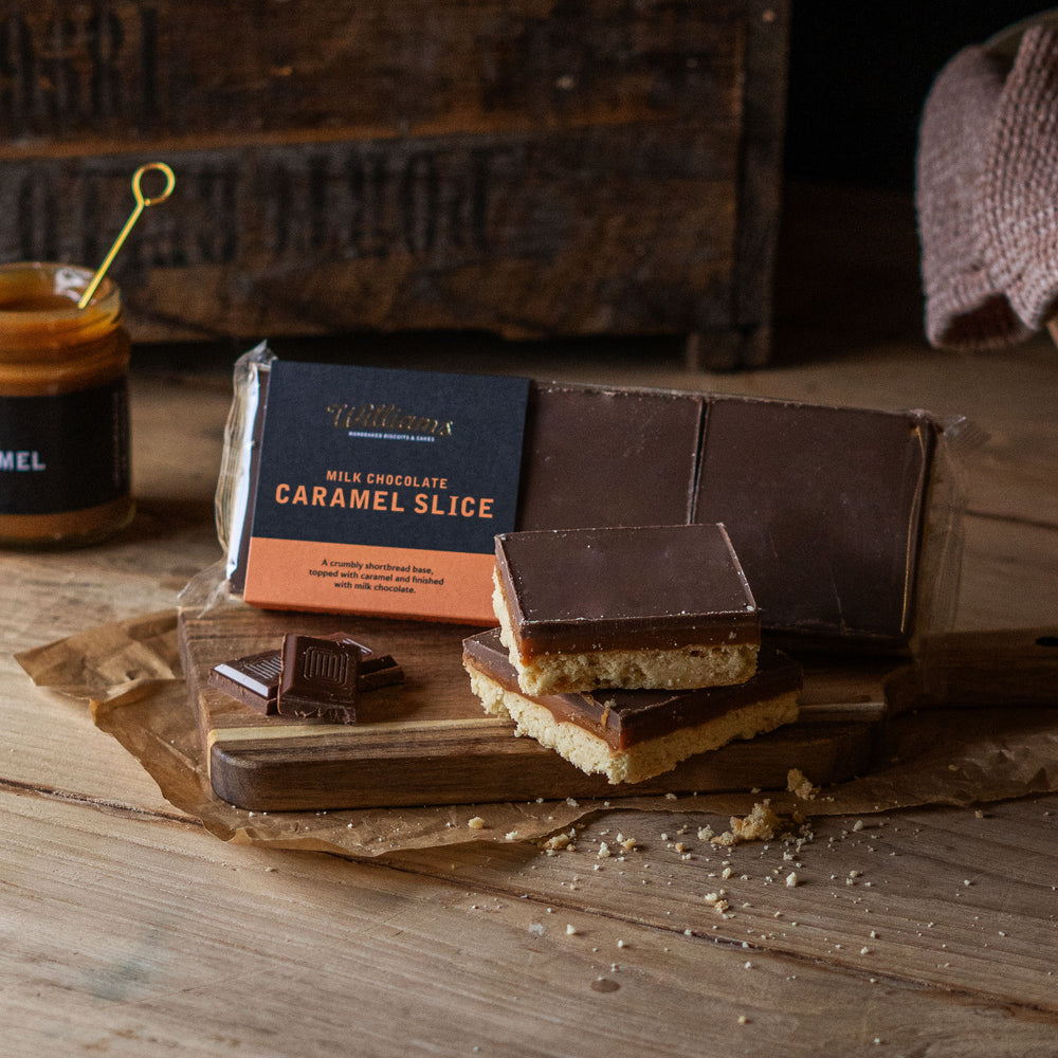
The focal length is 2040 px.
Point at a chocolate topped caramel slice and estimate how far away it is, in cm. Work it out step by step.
Position in the image: (635, 715)
Edges: (482, 706), (794, 718)
Size in pixels = sqrt((794 - 482)^2 + (718 - 706)^2) = 312 px
Real size: about 8.4 cm
Distance = focal length * real size / size in pixels = 2040 * 8.4 / 312 = 54.9 cm
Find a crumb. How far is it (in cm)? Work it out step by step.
Position in the image: (751, 826)
Edges: (713, 843), (776, 815)
Size in pixels = sqrt((776 - 713)^2 + (843 - 815)^2) = 69 px
Real size: about 1.9 cm
Distance = focal length * real size / size in pixels = 2040 * 1.9 / 69 = 56.2 cm
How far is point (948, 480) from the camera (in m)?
0.616
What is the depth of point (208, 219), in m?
0.859
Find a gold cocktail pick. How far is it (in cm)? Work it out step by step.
Position in the image: (131, 220)
Edges: (78, 308), (164, 163)
Size in pixels = sqrt((164 - 78)^2 + (308 - 163)^2) = 169 px
Real size: about 5.6 cm
Distance = focal length * real size / size in pixels = 2040 * 5.6 / 169 = 67.6 cm
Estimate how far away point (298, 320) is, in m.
0.887
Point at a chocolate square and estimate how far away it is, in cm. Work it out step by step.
Position in the image: (318, 678)
Edges: (290, 635), (347, 723)
Size in pixels = sqrt((347 - 290)^2 + (723 - 635)^2) = 105 px
Real size: about 2.9 cm
Distance = focal length * real size / size in pixels = 2040 * 2.9 / 105 = 56.3 cm
